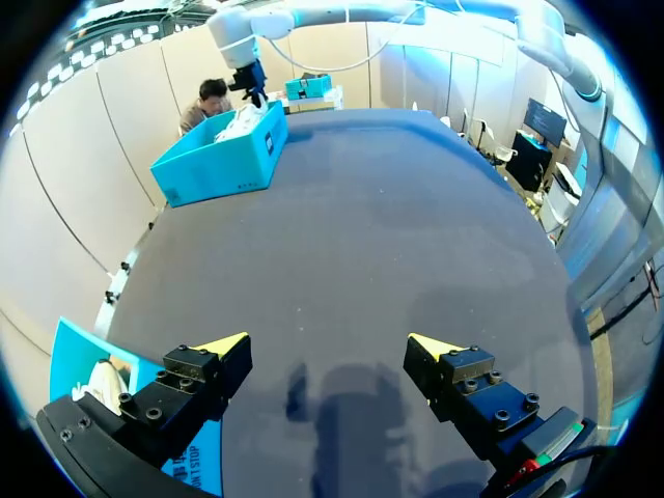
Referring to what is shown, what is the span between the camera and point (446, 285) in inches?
11.19

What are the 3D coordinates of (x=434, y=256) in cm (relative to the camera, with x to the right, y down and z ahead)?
(16.3, 0.4, 31.8)

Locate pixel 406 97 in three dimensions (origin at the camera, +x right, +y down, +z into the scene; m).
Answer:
(0.732, -1.515, 1.624)

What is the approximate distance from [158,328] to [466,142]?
3.263ft

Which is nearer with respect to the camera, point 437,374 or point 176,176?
point 437,374

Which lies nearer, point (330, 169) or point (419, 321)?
point (419, 321)

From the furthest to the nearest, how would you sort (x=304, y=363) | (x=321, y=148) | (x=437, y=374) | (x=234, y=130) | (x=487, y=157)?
(x=487, y=157), (x=321, y=148), (x=234, y=130), (x=304, y=363), (x=437, y=374)

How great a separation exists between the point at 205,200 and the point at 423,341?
1.827 feet

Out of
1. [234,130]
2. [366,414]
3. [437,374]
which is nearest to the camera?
[437,374]

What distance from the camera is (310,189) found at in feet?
1.485

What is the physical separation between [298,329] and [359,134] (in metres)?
0.632

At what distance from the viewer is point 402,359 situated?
0.753ft

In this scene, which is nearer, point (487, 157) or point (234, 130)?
point (234, 130)

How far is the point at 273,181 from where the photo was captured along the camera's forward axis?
492 mm

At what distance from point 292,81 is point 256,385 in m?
1.817

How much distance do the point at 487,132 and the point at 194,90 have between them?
2932 millimetres

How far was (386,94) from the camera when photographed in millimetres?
1764

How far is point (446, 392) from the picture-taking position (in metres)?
0.062

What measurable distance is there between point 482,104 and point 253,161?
2362mm

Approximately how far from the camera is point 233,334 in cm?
26.1

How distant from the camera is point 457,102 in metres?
1.516

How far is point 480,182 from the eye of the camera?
44.2 centimetres

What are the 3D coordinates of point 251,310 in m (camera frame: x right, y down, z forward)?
(-0.110, 0.079, 0.287)
